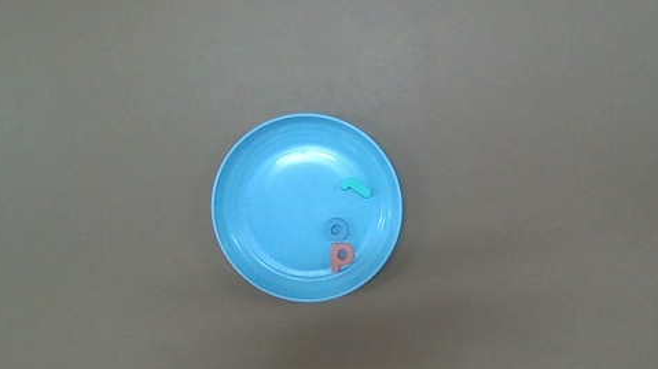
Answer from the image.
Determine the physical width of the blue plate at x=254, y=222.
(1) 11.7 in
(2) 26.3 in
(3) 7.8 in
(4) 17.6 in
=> (3) 7.8 in
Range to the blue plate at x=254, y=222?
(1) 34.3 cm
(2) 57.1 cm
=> (2) 57.1 cm
